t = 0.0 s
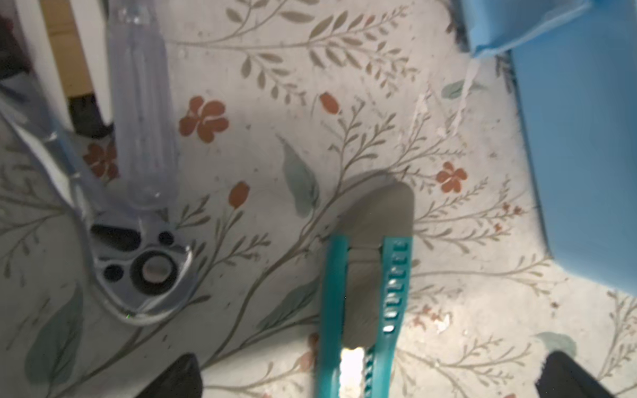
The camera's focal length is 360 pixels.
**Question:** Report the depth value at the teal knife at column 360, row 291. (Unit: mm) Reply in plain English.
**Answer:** Somewhere near 134 mm.

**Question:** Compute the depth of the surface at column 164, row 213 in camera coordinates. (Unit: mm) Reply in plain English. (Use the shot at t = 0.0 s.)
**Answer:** I'd say 141 mm.

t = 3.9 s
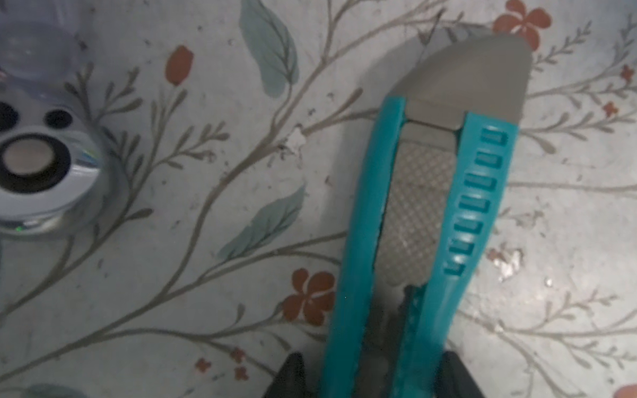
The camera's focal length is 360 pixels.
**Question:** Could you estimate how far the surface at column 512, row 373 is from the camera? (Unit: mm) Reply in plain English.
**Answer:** I'd say 96 mm.

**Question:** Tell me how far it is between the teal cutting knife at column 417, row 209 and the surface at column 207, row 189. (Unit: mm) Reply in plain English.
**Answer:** roughly 56 mm

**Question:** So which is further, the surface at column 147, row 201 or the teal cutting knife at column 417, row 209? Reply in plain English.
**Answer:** The surface at column 147, row 201.

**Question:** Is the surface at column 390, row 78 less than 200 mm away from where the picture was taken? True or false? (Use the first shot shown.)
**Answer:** True.

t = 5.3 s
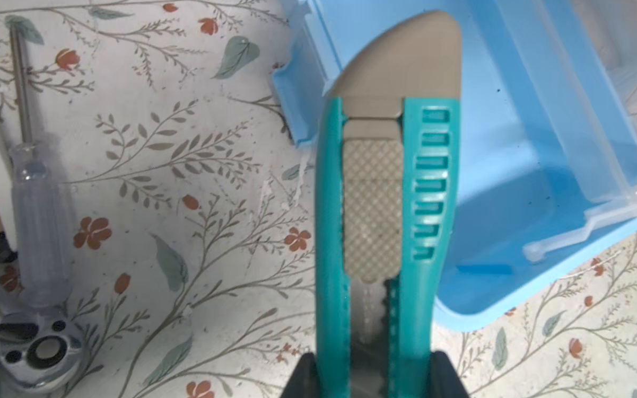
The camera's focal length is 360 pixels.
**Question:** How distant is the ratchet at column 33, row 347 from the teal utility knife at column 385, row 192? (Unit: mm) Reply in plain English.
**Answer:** 181 mm or so.

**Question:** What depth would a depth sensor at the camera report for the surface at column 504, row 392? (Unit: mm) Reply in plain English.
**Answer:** I'd say 218 mm.

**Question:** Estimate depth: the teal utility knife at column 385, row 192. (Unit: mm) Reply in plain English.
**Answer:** I'd say 76 mm.

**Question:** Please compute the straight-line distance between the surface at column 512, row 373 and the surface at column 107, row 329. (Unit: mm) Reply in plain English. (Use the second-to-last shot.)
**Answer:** approx 112 mm

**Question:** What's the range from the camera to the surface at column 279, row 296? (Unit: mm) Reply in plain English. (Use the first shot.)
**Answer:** The depth is 147 mm.

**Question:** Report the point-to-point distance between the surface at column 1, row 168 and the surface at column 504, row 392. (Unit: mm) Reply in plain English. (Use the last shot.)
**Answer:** About 300 mm apart.

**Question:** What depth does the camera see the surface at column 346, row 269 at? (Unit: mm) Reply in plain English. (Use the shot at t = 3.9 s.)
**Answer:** Roughly 86 mm.

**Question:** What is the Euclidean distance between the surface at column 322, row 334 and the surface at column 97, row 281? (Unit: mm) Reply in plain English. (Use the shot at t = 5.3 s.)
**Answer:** It's about 167 mm.

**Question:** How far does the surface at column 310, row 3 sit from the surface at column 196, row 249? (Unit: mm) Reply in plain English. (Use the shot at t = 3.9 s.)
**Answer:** Approximately 68 mm.

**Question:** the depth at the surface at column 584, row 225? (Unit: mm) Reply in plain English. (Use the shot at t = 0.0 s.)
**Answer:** Somewhere near 134 mm.

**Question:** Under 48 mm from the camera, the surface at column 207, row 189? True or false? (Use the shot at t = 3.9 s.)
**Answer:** False.

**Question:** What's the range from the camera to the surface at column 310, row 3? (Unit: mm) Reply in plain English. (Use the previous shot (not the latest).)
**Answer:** Estimated at 92 mm.

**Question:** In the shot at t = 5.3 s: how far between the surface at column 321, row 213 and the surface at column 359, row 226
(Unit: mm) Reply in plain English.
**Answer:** Around 9 mm.

